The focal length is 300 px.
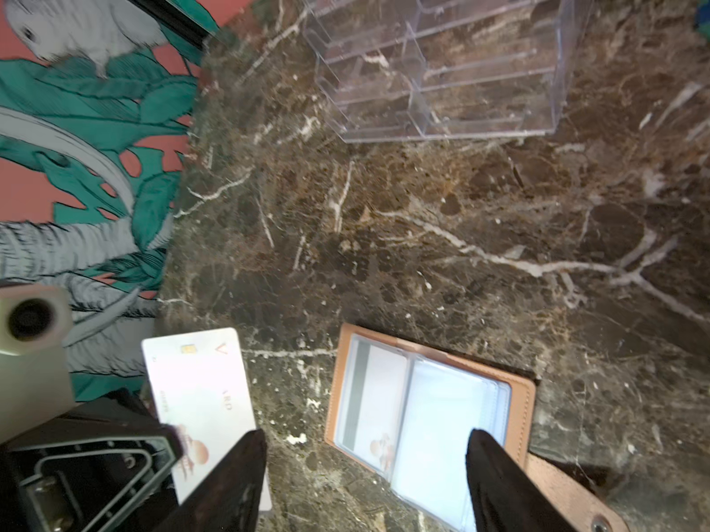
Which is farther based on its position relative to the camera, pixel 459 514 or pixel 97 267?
pixel 97 267

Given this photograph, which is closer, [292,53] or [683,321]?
[683,321]

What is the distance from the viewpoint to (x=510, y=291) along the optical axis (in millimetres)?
197

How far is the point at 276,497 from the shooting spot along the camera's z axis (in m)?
0.314

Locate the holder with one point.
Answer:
(447, 415)

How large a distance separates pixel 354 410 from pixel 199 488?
201 millimetres

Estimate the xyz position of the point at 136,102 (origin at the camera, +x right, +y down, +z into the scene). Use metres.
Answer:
(-0.424, -0.297, 0.603)

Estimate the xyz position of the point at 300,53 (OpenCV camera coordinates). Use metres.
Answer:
(-0.070, -0.260, 0.403)

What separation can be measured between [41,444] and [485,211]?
28.3cm

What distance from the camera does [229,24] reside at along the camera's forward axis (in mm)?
570

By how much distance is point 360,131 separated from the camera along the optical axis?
308 millimetres

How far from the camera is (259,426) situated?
13.73 inches

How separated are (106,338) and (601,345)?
2.541ft

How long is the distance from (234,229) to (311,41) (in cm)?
26.6

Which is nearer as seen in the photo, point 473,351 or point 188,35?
point 473,351

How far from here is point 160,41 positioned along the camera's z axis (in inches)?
24.69

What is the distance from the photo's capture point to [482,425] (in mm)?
187

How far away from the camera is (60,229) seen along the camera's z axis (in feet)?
1.765
